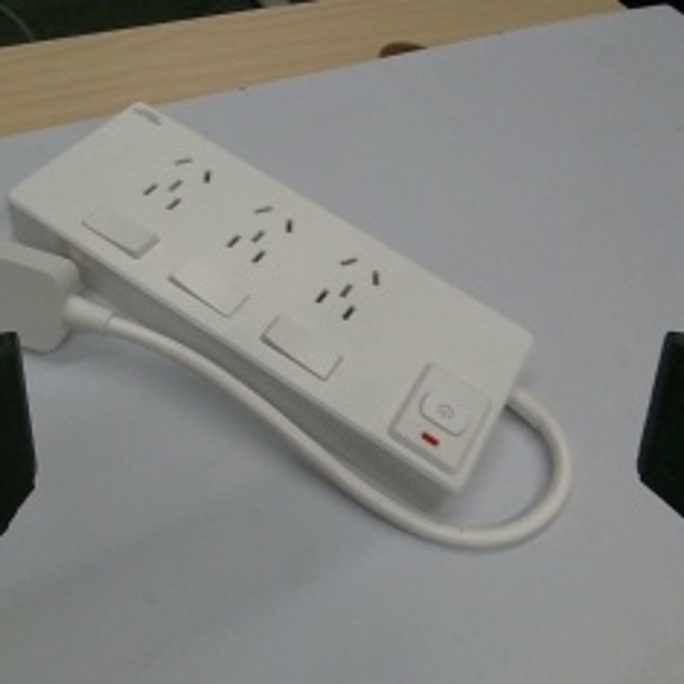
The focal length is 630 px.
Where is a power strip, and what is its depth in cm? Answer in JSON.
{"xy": [376, 356], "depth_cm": 24.2}
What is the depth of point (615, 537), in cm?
24.8
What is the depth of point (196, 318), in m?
0.239
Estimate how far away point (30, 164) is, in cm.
29.8
